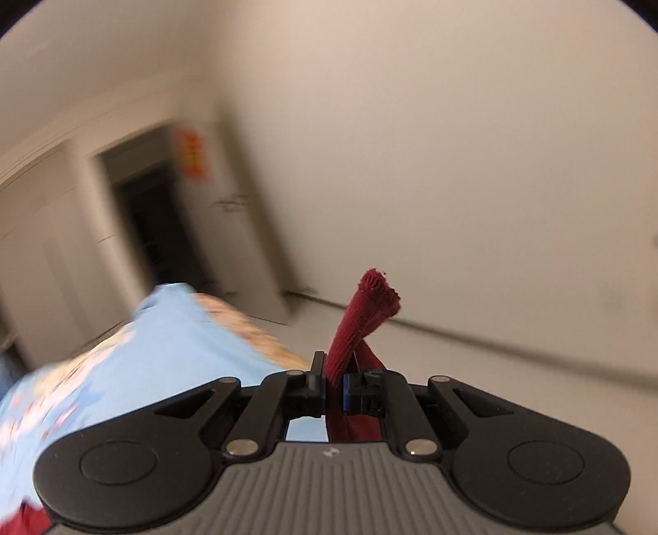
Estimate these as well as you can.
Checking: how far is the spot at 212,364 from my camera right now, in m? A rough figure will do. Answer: Approximately 0.41 metres
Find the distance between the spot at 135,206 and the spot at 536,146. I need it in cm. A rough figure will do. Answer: Approximately 410 centimetres
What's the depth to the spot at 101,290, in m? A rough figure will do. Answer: Approximately 2.08 metres
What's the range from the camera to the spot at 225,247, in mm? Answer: Approximately 2498 millimetres
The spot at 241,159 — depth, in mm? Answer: Approximately 2130 millimetres
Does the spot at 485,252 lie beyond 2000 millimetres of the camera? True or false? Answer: False
